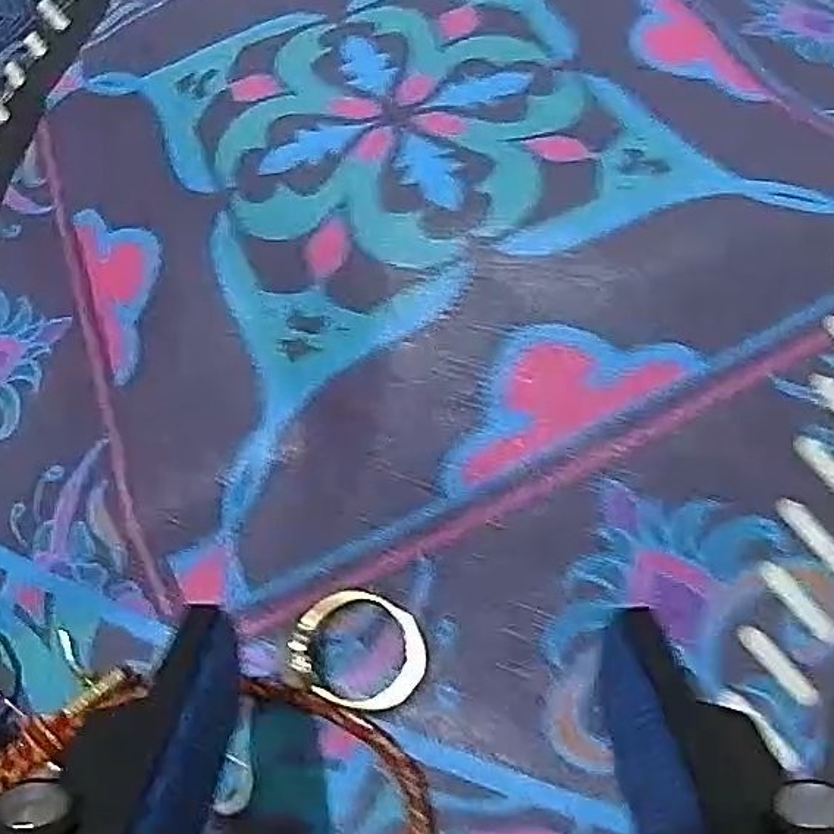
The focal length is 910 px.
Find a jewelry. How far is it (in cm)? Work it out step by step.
Position in the image: (303, 660)
Opposite edges: (300, 618), (420, 685)
Size in the image = √((420 − 300)² + (685 − 618)²) = 137 px
Real size ≈ 2.1 cm
Distance = focal length × real size / size in the image = 910 × 2.1 / 137 = 13.9 cm
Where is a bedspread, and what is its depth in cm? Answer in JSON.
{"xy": [677, 110], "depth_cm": 15.5}
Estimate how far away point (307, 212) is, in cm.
15.6
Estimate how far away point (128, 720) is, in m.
0.09
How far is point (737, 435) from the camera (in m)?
0.13
